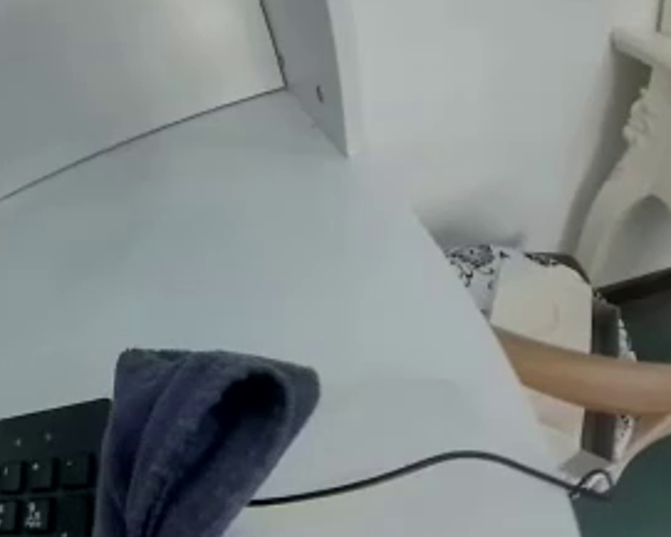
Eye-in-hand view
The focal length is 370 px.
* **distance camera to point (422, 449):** 15 cm
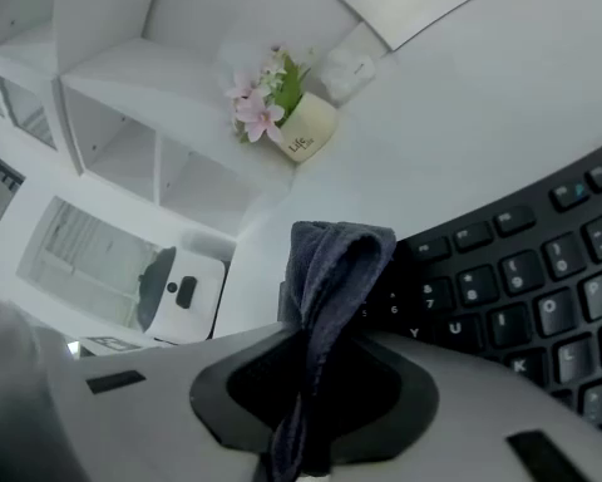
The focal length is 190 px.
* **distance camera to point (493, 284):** 5 cm
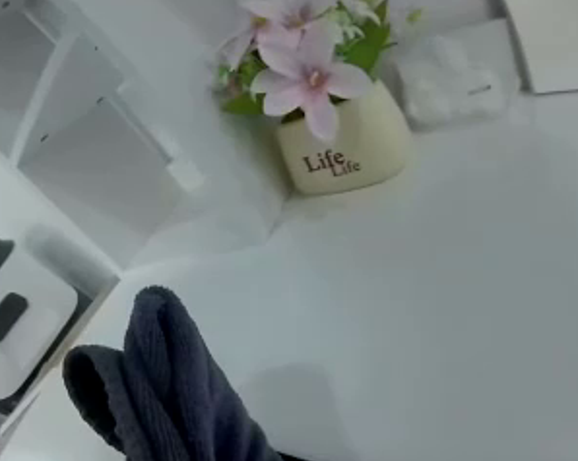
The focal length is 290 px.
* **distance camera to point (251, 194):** 29 cm
